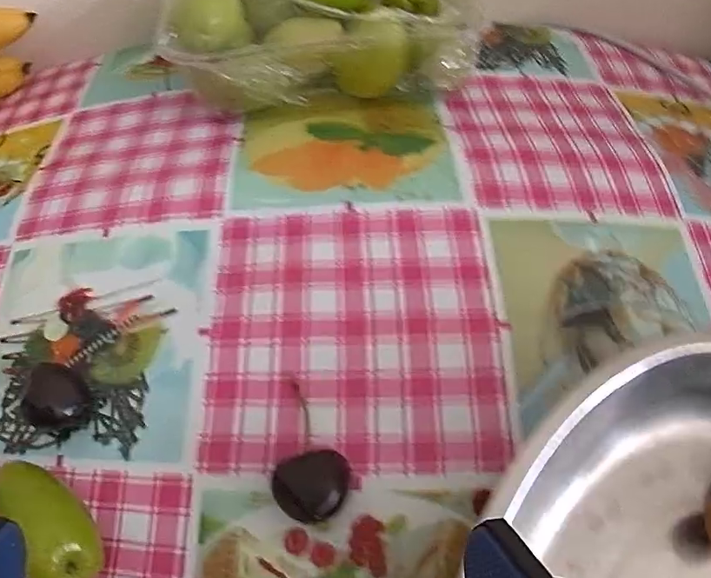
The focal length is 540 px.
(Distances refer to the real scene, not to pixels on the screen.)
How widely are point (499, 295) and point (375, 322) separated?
57mm

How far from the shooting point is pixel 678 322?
22.3 centimetres

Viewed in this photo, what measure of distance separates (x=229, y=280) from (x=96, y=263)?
0.237 feet

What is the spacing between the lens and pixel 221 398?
0.675ft

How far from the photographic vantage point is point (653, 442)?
189 millimetres

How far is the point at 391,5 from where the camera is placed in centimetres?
32.5

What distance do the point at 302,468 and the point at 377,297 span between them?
85mm

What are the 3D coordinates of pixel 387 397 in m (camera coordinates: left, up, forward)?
(-0.013, -0.042, 0.206)

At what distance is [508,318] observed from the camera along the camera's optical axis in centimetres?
22.4

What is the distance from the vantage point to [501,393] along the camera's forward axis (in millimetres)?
206

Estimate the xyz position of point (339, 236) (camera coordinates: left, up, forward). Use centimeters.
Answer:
(0.7, 2.4, 24.8)

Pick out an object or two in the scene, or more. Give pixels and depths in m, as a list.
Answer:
- dark stemmed cherry [311,483]: 0.168 m
- round shiny metal bowl [622,448]: 0.187 m

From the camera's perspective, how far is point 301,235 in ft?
0.816

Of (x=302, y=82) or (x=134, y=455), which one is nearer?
(x=134, y=455)

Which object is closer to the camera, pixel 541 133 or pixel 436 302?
pixel 436 302

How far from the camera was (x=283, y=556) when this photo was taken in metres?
0.171

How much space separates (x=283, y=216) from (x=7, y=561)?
20.1cm

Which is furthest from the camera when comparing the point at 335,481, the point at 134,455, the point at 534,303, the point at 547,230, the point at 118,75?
the point at 118,75
